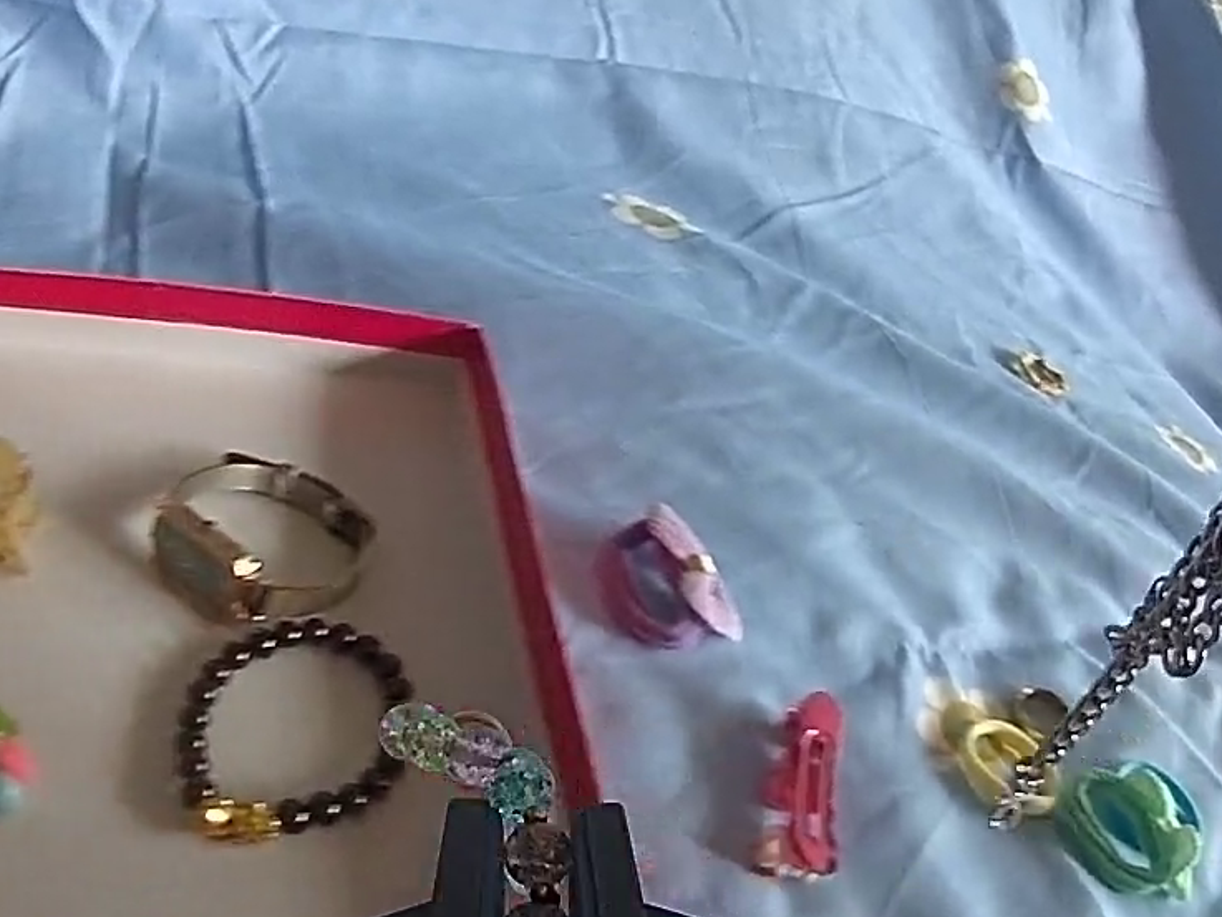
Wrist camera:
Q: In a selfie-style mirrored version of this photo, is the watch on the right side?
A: yes
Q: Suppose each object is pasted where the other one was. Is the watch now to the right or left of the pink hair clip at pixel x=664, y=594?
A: right
